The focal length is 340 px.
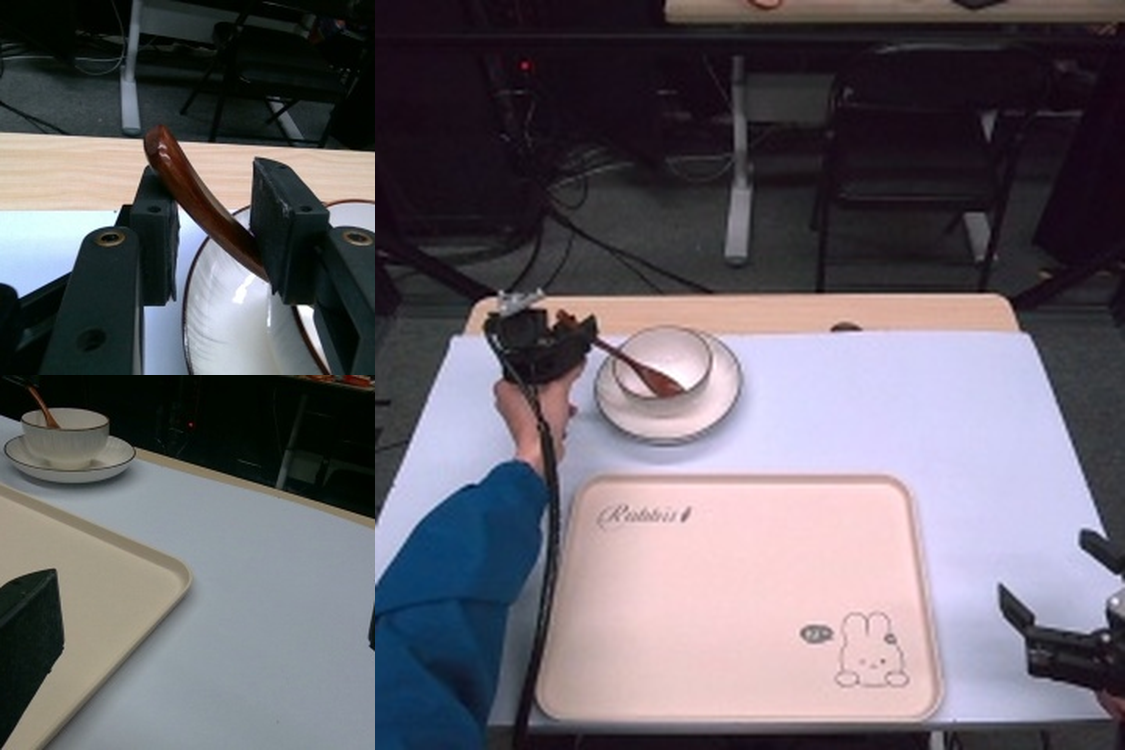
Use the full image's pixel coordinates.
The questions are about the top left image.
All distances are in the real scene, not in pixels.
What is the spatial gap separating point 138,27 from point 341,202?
1.33m

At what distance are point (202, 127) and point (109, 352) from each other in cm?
140.3

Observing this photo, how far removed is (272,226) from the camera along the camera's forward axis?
0.09 m

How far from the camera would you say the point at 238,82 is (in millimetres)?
972

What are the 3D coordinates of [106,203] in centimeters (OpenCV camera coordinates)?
(-6.0, 1.2, 25.4)

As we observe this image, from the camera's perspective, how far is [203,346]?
6.20 inches

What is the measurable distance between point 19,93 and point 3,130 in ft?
0.79

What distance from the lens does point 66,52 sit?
4.847 ft

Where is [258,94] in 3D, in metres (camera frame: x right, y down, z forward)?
(0.211, -0.276, 1.003)

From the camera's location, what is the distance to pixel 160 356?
6.57 inches

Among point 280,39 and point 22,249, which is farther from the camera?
point 280,39

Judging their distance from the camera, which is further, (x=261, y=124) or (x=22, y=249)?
(x=261, y=124)

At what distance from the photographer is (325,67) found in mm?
1098

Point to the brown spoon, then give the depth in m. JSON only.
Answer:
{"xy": [199, 200], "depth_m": 0.091}

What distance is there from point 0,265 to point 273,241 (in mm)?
155

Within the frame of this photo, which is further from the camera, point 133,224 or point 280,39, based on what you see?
point 280,39

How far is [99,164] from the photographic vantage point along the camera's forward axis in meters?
0.28

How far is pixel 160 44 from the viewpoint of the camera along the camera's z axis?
5.921 feet
